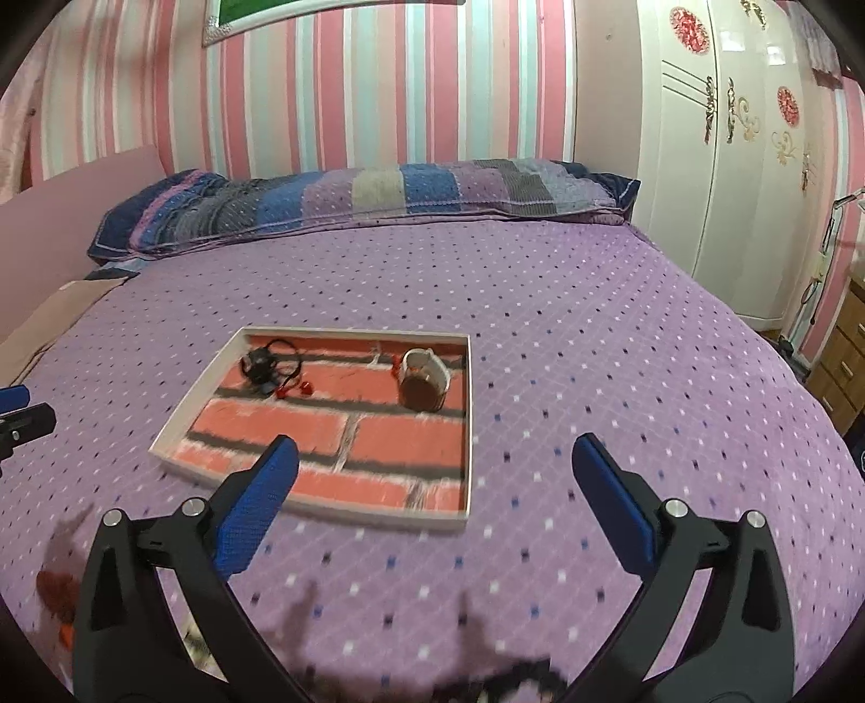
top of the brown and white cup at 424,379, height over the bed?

Approximately 4.0cm.

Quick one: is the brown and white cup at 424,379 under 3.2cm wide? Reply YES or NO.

NO.

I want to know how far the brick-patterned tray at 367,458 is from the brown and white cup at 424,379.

Approximately 9.9cm.

